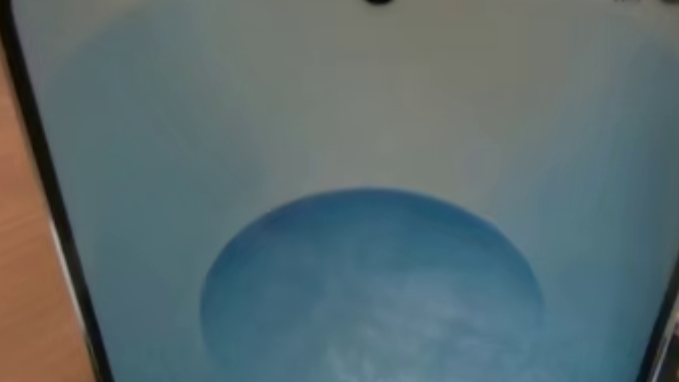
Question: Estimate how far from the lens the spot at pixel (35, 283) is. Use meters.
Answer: Roughly 0.257 m.

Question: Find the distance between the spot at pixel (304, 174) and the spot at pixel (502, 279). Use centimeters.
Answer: Straight line: 2.5 cm.

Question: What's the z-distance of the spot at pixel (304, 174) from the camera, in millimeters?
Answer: Approximately 68 mm.

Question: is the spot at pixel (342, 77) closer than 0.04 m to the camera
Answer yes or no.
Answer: No

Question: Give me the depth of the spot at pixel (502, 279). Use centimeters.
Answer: About 7.2 cm.

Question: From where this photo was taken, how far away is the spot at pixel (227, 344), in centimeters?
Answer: The camera is 7.9 cm from the spot at pixel (227, 344).

